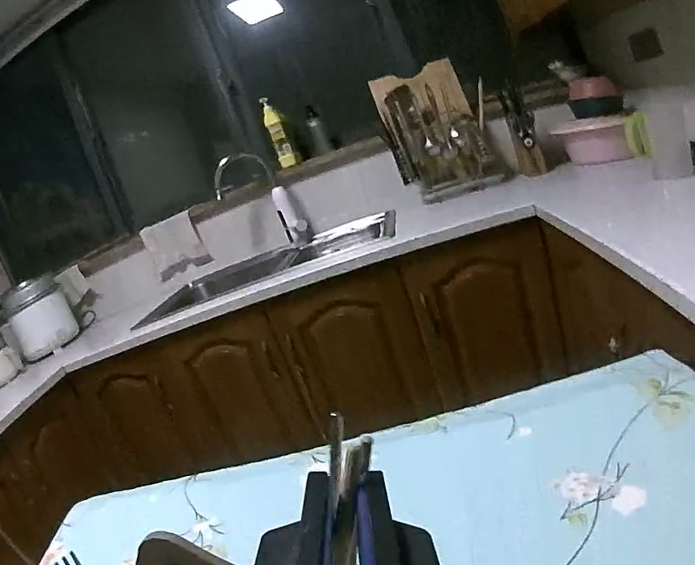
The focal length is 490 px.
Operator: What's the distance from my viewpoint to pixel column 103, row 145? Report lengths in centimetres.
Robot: About 187.5 centimetres
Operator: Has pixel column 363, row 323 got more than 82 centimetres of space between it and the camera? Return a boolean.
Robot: True
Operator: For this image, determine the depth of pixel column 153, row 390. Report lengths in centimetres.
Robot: About 133.3 centimetres
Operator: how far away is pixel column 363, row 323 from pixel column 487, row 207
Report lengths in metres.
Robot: About 0.429 metres
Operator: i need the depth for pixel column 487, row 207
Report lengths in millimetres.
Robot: About 1204 millimetres
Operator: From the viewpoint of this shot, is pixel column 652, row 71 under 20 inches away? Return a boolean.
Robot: False
